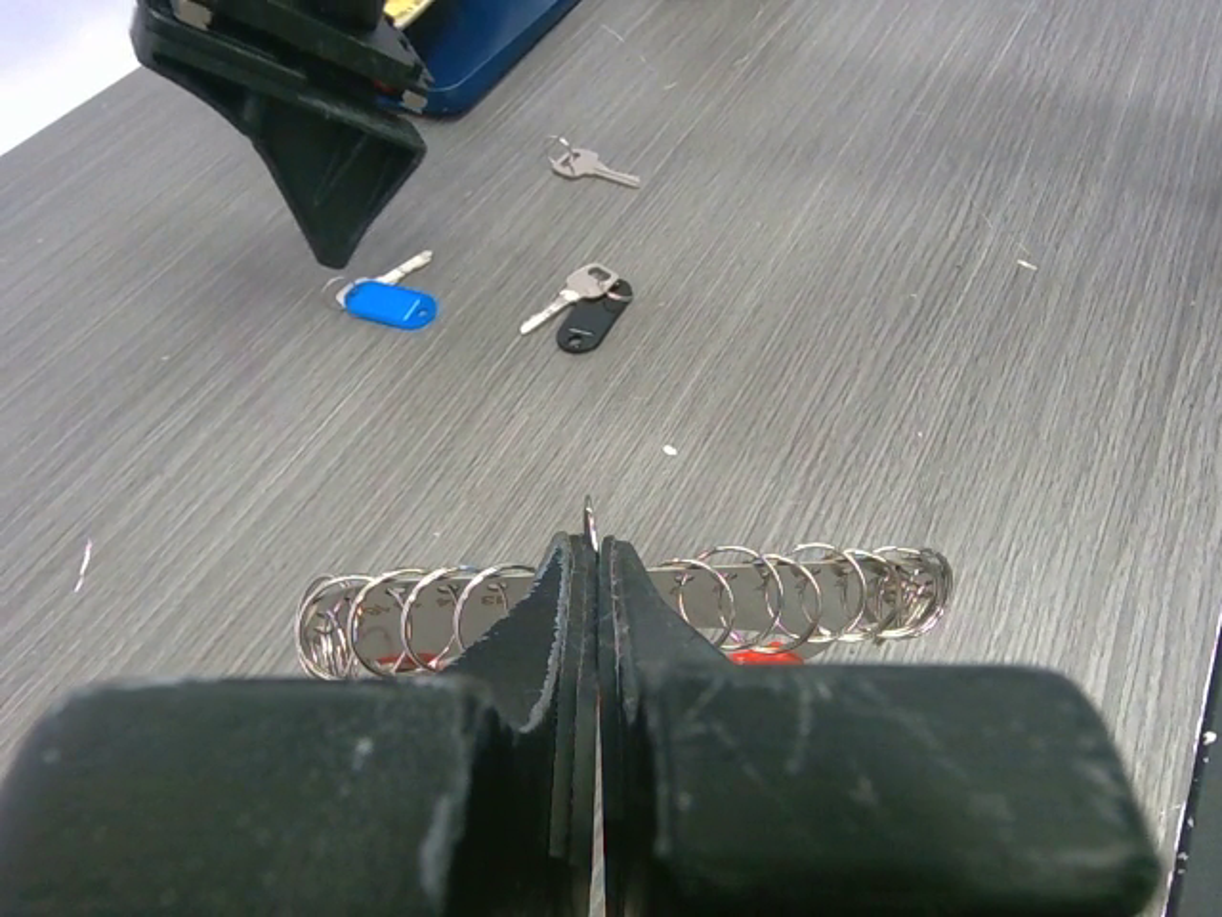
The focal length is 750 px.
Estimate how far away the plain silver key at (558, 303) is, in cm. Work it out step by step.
True size ≈ 5.2 cm
Endpoints: (520, 329), (609, 270)
Size in pixels = √((609 − 520)² + (329 − 270)²) = 107 px
Distance from the camera = focal length × true size / size in pixels = 750 × 5.2 / 107 = 36.4 cm
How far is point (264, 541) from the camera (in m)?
0.295
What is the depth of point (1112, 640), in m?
0.236
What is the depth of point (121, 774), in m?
0.032
